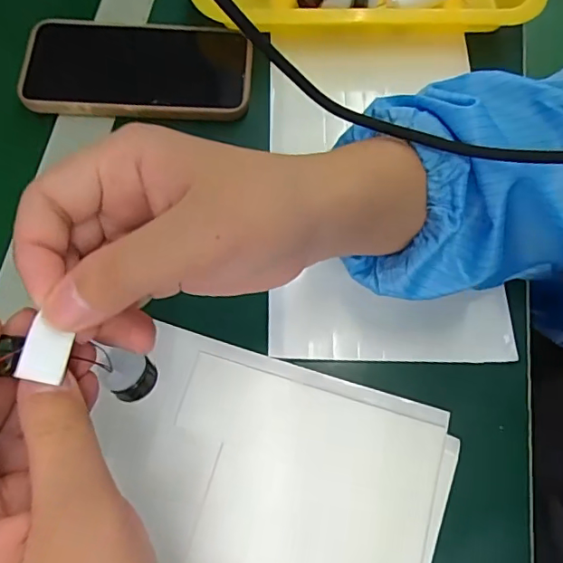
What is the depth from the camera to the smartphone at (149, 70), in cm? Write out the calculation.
Opposite edges: (23, 63), (252, 75)
Real size across the line of sight: about 16.6 cm
Size in the image = sqrt((252 - 23)^2 + (75 - 63)^2) = 229 px
Focal length: about 520 px
Distance = focal length * real size / size in the image = 520 * 16.6 / 229 = 37.7 cm
